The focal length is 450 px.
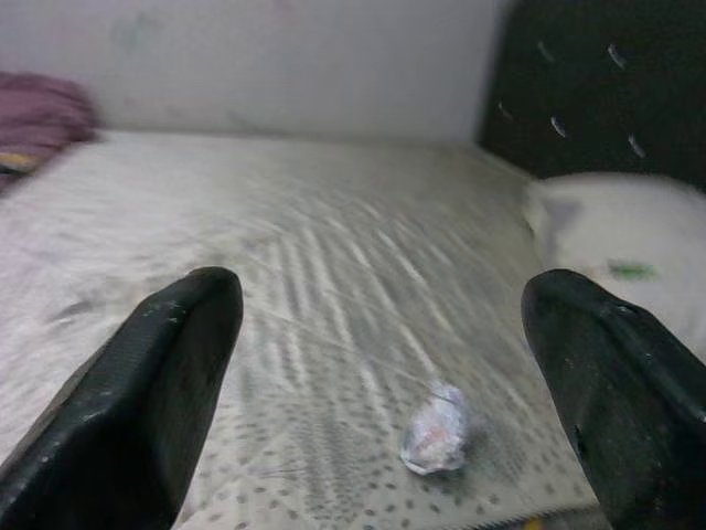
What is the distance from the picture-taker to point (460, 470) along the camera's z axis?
1.332 feet

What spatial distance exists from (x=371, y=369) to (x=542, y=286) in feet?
1.426

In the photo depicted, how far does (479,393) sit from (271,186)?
28.04 inches

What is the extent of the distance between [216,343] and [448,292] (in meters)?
0.628

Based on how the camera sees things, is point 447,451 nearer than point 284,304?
Yes

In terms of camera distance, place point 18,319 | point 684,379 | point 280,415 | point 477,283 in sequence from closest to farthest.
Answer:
point 684,379
point 280,415
point 18,319
point 477,283

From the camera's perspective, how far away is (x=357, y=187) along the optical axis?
1.095 meters

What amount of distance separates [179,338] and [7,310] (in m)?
0.624

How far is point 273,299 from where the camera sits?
62.2 centimetres

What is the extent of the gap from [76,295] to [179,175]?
520mm

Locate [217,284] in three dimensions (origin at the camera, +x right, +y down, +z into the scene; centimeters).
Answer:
(-2.8, 0.4, 9.1)

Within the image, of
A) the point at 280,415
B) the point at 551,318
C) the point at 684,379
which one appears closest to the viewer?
the point at 684,379

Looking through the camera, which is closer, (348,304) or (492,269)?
(348,304)

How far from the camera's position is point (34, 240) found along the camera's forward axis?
0.711 metres

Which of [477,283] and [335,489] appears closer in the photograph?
[335,489]

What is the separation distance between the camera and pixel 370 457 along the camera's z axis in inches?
16.14

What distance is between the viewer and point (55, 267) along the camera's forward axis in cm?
64.3

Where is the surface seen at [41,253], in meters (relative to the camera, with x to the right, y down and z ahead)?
(-0.476, -0.019, 0.674)

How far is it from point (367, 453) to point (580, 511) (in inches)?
7.48

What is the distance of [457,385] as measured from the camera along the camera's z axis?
50.4cm

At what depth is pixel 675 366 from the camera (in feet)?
0.203

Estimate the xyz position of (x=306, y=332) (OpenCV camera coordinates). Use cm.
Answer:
(-6.3, 8.5, 56.3)

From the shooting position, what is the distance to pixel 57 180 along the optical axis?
941 mm
